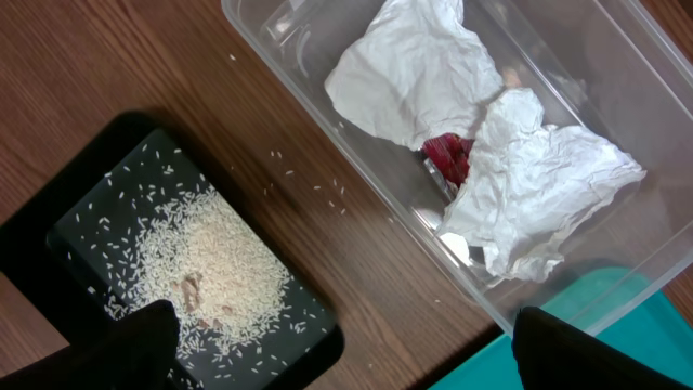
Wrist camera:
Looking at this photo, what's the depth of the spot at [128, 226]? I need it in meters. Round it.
Around 0.33 m.
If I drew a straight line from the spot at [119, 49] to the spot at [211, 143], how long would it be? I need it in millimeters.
Around 120 mm.
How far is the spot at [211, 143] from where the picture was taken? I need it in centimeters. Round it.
Around 32 cm.
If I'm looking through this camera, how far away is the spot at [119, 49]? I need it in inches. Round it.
Around 13 in.
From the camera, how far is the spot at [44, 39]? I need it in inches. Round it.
Around 13 in.
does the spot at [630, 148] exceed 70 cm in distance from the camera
No.
